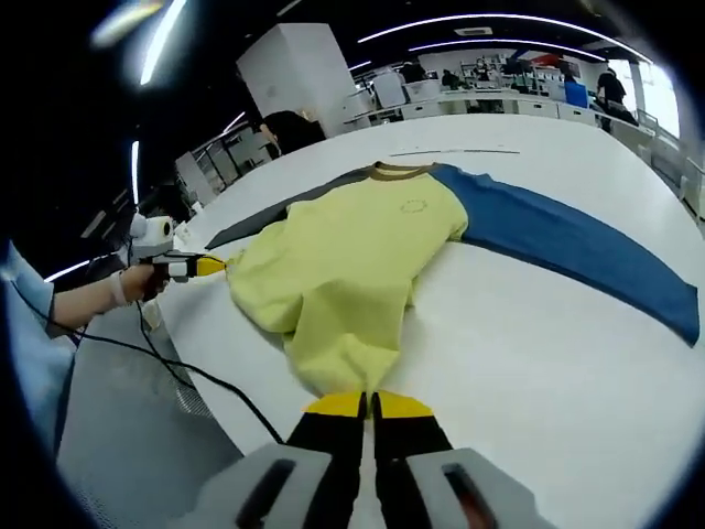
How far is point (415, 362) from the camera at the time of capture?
14.2 cm

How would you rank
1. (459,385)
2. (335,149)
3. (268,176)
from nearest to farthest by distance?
(459,385) → (335,149) → (268,176)

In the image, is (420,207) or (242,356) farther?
(420,207)

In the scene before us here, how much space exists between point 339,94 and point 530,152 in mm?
2949

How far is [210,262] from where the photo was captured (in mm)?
302

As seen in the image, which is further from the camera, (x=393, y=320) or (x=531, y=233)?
(x=531, y=233)

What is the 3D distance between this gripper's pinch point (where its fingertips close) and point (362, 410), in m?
0.042

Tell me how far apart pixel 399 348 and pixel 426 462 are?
3.56 inches

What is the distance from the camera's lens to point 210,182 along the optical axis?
443.5cm

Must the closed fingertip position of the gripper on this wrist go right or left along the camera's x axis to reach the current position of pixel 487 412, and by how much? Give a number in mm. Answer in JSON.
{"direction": "right", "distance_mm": 58}

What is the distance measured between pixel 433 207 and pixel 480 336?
16.7 centimetres

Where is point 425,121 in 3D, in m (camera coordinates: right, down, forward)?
(0.241, -0.624, 0.738)

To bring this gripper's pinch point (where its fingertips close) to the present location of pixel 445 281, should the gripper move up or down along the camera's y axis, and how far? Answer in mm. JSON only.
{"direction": "up", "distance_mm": 54}

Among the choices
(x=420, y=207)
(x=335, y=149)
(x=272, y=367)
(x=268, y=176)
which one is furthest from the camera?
(x=268, y=176)

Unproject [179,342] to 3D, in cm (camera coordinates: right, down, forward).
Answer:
(-27.4, 9.1, 25.5)

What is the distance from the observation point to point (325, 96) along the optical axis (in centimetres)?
211.7

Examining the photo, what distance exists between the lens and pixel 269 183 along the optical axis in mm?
761

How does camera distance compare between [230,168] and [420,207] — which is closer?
[420,207]

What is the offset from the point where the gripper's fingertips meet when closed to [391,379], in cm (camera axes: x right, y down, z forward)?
(0.6, 0.8, 1.1)

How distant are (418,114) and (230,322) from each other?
236.0 cm

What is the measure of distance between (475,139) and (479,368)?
52.5cm

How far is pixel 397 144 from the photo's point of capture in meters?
0.548

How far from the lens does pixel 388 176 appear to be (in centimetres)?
36.7

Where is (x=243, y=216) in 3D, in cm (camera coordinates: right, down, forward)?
(-32.6, -17.3, 55.3)

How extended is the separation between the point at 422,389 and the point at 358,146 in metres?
0.763

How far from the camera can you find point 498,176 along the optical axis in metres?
0.274

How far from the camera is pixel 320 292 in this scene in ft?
0.527
